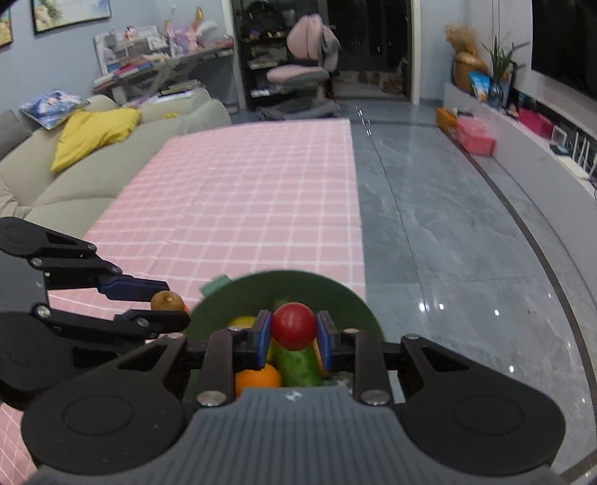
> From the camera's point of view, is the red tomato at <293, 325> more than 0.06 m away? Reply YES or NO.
YES
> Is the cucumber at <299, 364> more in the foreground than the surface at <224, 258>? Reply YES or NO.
YES
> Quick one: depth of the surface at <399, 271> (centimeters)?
90.9 cm, roughly.
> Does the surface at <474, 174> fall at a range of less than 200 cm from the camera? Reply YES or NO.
YES
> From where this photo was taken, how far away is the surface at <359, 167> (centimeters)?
It's about 144.1 cm away.
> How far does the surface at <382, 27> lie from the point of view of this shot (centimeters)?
Approximately 262.3 cm.
